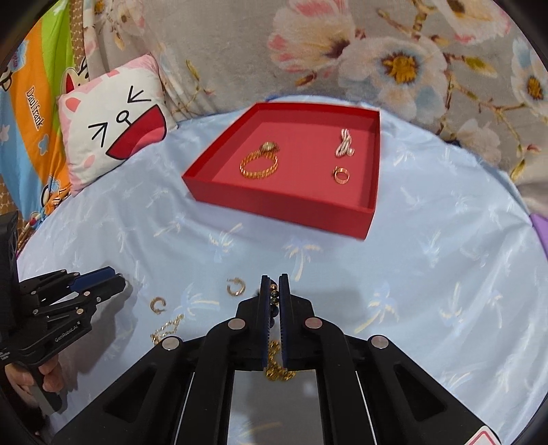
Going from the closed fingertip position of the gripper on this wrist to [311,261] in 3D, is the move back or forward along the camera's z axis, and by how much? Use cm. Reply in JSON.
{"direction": "forward", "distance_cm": 8.3}

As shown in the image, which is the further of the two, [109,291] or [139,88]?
[139,88]

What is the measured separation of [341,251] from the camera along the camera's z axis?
0.215 meters

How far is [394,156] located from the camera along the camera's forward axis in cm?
28.6

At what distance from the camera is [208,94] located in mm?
454

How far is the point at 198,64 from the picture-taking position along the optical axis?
1.235 feet

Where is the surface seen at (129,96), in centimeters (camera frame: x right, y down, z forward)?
(-39.0, -35.6, 37.8)

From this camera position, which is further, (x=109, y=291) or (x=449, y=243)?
(x=449, y=243)

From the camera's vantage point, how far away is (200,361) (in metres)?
0.056

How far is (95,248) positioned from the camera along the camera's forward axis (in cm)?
24.7

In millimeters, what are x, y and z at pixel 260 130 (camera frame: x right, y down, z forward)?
(-29, -199, 388)

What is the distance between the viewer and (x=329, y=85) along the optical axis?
0.349m

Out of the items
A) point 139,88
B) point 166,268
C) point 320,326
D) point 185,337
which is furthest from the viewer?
point 139,88

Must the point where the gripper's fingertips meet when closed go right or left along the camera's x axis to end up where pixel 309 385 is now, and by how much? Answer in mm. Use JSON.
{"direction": "right", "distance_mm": 26}

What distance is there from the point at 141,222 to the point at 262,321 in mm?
284

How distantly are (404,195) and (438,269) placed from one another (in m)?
0.115

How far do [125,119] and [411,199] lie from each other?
0.640 metres

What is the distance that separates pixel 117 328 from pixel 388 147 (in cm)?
45.5

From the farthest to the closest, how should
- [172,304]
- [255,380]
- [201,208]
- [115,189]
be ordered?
1. [115,189]
2. [201,208]
3. [172,304]
4. [255,380]

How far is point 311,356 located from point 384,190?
0.857ft

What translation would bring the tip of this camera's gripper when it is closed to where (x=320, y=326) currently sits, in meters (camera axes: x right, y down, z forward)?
(0.016, 0.001, -0.054)

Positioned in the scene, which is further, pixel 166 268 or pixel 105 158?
pixel 105 158

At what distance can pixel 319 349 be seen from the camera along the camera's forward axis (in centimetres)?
6.7

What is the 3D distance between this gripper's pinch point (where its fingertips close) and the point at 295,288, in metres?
0.068

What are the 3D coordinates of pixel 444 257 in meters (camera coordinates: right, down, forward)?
(0.201, 0.033, 0.192)

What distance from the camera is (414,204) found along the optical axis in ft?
0.789

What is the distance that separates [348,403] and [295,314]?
0.049m
